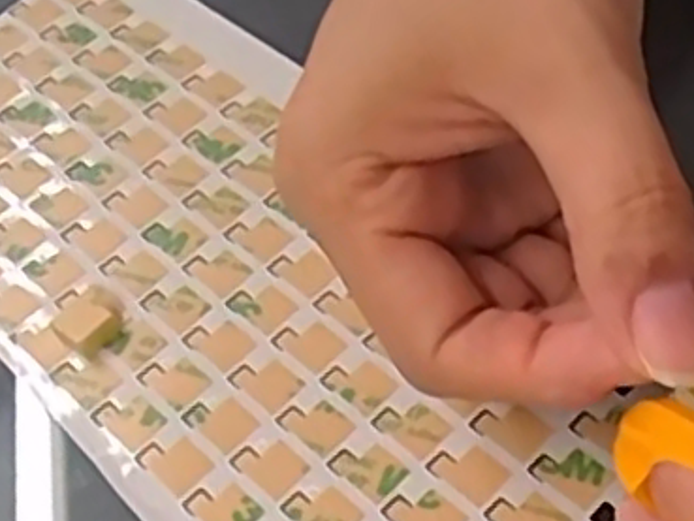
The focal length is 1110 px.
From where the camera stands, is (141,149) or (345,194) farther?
(141,149)

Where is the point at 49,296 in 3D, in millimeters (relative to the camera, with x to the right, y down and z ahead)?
(-64, 8, 244)

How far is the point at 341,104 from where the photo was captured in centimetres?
18.6

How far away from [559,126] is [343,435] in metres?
0.077

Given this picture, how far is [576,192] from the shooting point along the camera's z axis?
166 millimetres

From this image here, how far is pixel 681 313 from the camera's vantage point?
0.536 feet

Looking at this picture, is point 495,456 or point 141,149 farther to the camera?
point 141,149

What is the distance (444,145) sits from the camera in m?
0.184

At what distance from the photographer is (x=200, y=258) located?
0.800 ft

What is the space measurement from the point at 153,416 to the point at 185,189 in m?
0.060

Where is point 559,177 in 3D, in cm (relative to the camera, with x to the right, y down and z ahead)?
(3.2, -1.3, 16.8)

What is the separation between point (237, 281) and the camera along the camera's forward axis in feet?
0.782

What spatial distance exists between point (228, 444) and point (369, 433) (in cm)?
2.8

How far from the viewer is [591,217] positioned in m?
0.164

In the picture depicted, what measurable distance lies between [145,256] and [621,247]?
0.391 feet

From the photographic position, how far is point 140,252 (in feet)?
0.809

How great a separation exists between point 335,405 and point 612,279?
7.1 cm

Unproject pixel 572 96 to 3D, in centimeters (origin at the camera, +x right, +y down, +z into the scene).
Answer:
(3.4, -2.5, 16.7)

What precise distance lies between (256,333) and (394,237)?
0.187ft

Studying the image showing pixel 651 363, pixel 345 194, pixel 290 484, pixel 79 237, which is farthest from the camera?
pixel 79 237

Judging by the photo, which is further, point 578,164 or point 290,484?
point 290,484

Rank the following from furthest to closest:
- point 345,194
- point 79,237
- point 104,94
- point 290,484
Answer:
1. point 104,94
2. point 79,237
3. point 290,484
4. point 345,194

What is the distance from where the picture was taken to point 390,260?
182 millimetres
